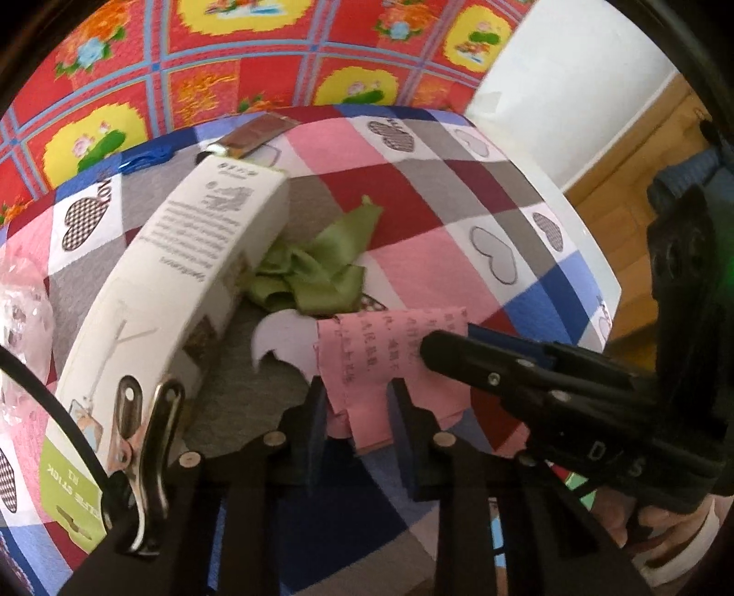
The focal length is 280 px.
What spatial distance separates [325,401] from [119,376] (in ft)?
0.28

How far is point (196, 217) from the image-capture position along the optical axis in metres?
0.11

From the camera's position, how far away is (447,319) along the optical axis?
0.439 feet

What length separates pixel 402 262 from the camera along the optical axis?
18.6 centimetres

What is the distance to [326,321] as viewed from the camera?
4.55 inches

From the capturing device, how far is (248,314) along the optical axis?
0.14 metres

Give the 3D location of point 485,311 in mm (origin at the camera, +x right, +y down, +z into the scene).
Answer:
(95, -1, 190)

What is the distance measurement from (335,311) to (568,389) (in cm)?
11.6

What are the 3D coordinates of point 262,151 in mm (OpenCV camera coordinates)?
(-76, -133, 194)

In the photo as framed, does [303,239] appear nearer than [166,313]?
No

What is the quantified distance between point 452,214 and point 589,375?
168mm

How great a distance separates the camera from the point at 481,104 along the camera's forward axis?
35.1 cm

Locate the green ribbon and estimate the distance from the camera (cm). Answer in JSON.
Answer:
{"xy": [321, 271], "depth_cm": 15.6}

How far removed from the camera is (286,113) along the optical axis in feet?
0.73

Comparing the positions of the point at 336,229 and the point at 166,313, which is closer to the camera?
the point at 166,313

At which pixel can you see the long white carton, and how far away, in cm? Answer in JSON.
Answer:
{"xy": [184, 284], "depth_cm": 9.6}

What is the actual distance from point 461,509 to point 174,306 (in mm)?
114

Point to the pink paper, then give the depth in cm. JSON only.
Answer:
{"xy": [390, 353], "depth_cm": 12.3}

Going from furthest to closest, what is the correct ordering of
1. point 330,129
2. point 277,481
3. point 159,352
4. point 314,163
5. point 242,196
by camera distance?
point 330,129 → point 314,163 → point 242,196 → point 159,352 → point 277,481

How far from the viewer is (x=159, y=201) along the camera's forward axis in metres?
0.15
